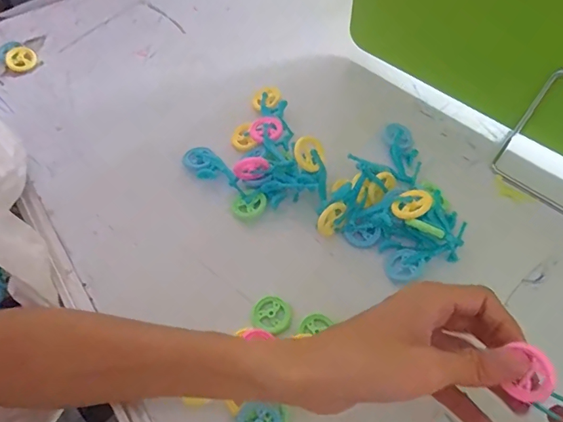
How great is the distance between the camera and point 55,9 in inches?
20.84

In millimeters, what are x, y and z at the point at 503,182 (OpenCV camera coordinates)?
(194, -25, 387)

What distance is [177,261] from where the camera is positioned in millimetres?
405

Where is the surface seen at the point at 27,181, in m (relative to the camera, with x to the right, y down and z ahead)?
(-0.226, -0.027, 0.394)

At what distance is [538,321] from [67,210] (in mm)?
402

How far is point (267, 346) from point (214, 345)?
30mm

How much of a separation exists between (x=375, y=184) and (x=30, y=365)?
0.28 metres

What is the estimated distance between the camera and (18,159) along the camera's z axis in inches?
15.76

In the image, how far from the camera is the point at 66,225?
38.3 cm

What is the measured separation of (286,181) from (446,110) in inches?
7.38

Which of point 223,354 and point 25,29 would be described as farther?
point 25,29

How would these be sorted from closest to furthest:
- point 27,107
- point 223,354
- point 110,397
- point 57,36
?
point 223,354, point 110,397, point 27,107, point 57,36

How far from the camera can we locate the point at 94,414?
0.53m

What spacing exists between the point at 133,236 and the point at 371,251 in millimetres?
203

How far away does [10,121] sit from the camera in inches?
17.24

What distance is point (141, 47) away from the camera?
48.6cm

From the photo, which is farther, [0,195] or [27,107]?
[27,107]

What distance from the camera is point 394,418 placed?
29.9cm

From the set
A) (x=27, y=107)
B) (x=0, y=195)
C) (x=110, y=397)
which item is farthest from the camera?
(x=27, y=107)

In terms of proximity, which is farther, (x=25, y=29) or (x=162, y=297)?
(x=25, y=29)

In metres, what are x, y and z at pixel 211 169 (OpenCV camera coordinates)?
(-0.062, -0.037, 0.391)

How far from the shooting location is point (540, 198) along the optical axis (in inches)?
14.85
